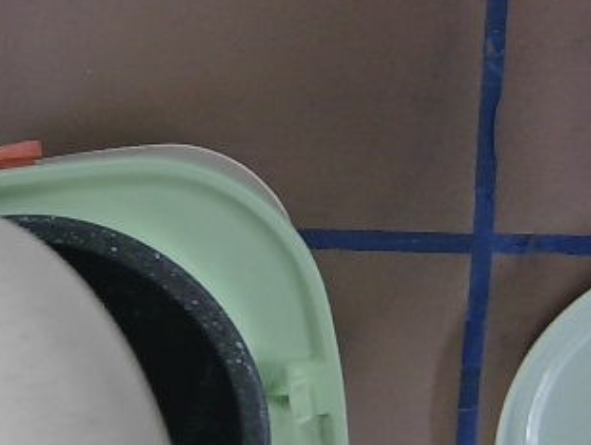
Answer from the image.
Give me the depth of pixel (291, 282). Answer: Roughly 25.8 cm.
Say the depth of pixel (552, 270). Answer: Looks like 44.0 cm.
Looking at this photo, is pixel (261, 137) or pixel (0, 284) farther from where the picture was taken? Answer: That's pixel (261, 137).
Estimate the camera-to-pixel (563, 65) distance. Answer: 42.4 cm.
